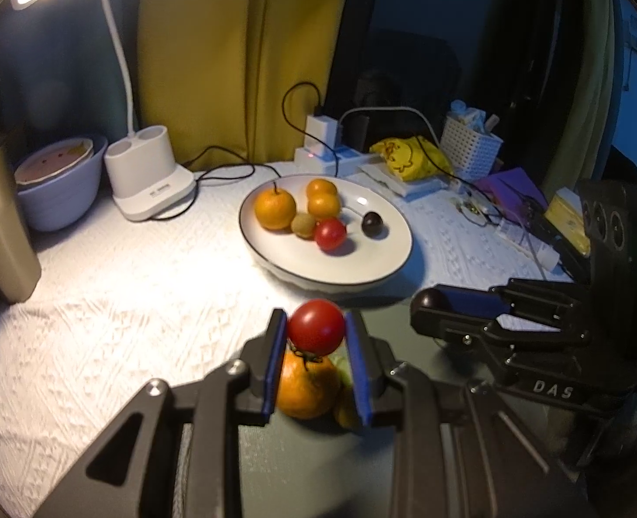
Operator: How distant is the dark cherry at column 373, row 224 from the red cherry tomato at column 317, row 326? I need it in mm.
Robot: 189 millimetres
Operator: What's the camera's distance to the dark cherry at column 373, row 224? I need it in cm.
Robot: 27.8 centimetres
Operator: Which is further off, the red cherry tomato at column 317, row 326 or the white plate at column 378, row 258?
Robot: the white plate
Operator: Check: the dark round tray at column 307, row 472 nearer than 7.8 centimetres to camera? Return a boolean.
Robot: false
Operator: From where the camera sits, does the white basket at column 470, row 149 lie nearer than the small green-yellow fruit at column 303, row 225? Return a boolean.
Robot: false
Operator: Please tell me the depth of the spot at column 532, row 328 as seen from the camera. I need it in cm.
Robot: 23.3 centimetres
